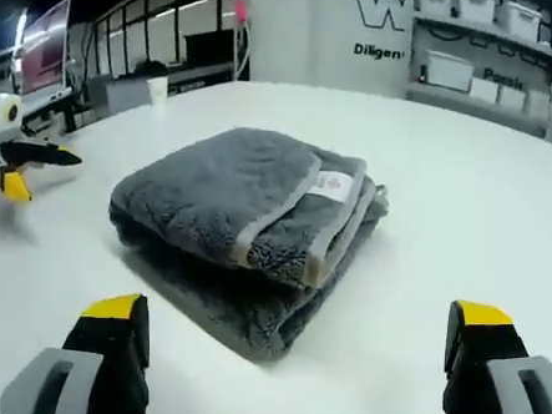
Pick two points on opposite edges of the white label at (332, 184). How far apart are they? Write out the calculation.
Actual size ~ 2.5 cm
Edges: (317, 180), (349, 190)
Apparent size = sqrt((349 - 317)**2 + (190 - 180)**2) = 34 px
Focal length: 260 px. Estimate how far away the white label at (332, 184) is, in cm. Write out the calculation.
Distance from the camera = focal length * actual size / apparent size = 260 * 2.5 / 34 = 19.1 cm
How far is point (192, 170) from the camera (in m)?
0.186
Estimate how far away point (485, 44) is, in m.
1.636
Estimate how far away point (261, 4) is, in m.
2.249
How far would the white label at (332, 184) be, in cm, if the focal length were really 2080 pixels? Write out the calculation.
Distance from the camera = focal length * actual size / apparent size = 2080 * 2.5 / 34 = 152.9 cm
